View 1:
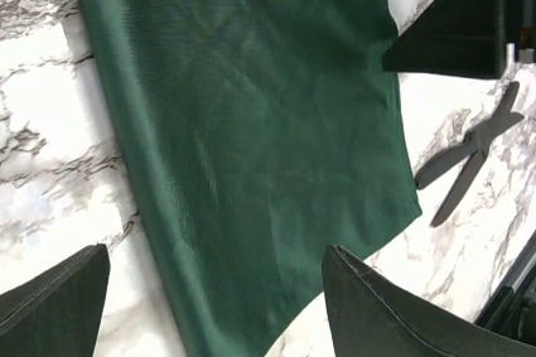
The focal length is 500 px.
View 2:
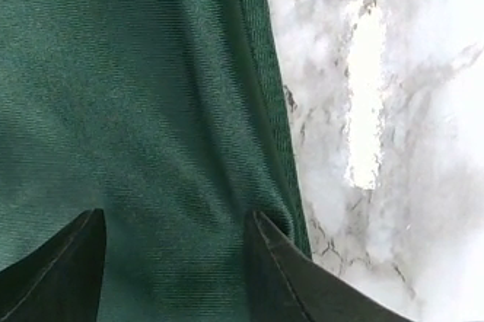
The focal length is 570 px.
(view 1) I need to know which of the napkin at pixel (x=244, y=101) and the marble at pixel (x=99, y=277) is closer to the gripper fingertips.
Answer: The marble
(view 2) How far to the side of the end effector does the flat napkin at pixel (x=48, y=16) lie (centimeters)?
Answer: Left: 3.1 centimetres
